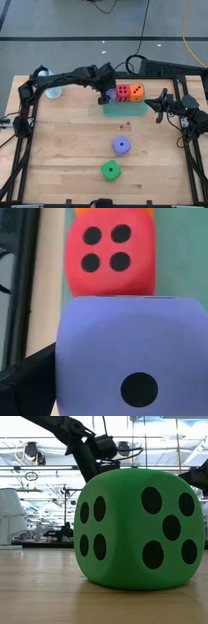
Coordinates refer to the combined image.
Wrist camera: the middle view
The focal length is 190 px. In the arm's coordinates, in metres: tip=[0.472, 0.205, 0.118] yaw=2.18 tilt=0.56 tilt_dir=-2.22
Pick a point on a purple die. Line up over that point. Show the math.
Purple die: at (138, 360)
Where the gripper would land: (134, 346)
Gap right in the image ≈ 0.005 m
Gap up in the image ≈ -0.005 m
Image right, in the arm's axes = (cos(yaw), sin(yaw)) = (cos(2.18), sin(2.18)) = (-0.572, 0.820)
Image up, in the arm's axes = (-sin(yaw), cos(yaw)) = (-0.820, -0.572)
Move = gap right × image right + gap up × image up = 0.005 × (-0.572, 0.820) + (-0.005) × (-0.820, -0.572) = (0.001, 0.007) m
Target = tip + move = (0.472, 0.205) + (0.001, 0.007) = (0.473, 0.212) m
Distance to move = √(0.001² + 0.007²) = 0.007 m
Lined up before the move (within 0.02 m)? 0.007 < 0.02, so yes
